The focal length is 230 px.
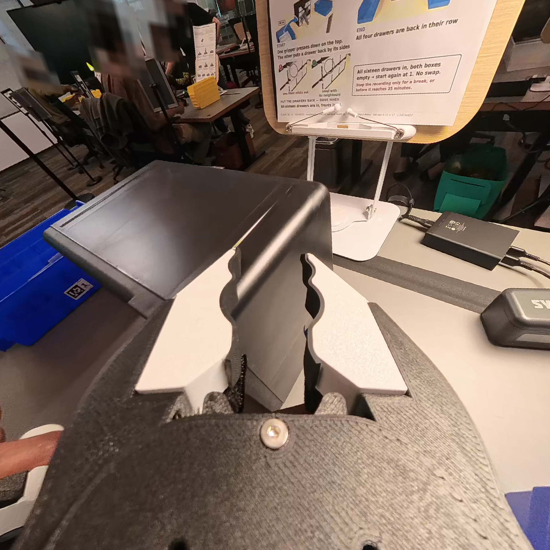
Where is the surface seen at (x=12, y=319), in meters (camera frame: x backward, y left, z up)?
(-0.396, 0.451, -0.076)

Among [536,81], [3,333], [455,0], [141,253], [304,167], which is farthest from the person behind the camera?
[304,167]

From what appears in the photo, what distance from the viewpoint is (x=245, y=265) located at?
0.147 meters

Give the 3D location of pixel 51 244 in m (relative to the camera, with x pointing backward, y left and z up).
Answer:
(-0.231, 0.224, 0.031)

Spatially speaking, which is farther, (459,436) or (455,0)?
(455,0)

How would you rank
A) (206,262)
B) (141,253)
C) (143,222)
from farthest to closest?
(143,222)
(141,253)
(206,262)

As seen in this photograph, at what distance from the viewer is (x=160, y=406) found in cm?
5.8

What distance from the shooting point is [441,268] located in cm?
35.7

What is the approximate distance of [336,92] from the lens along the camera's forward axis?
1.158 ft

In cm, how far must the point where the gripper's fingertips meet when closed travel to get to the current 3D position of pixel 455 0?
33.7

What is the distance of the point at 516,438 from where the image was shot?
22.5 cm

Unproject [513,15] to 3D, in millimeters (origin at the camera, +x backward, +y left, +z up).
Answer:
(-224, -231, 251)

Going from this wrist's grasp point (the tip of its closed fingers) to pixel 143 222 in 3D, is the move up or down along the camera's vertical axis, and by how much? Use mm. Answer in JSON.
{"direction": "up", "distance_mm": 33}

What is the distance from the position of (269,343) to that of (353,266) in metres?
0.262

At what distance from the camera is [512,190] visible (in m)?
1.333

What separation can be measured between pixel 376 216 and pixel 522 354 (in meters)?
0.292

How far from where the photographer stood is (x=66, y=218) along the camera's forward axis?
25.0 centimetres

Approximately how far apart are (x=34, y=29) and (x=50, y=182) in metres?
2.471

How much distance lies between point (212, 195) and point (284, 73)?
31.8 centimetres

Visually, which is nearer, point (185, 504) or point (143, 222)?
point (185, 504)

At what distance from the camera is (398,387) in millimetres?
64

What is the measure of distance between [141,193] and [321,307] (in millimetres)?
246

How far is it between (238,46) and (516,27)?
14.733 ft

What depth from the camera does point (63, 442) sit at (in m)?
0.052

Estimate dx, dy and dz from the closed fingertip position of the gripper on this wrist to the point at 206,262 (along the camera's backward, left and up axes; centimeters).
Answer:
(-0.5, 4.5, -0.6)

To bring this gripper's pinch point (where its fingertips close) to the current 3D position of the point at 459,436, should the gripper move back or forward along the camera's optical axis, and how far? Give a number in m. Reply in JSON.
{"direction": "back", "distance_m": 0.098}

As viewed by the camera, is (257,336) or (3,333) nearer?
(257,336)
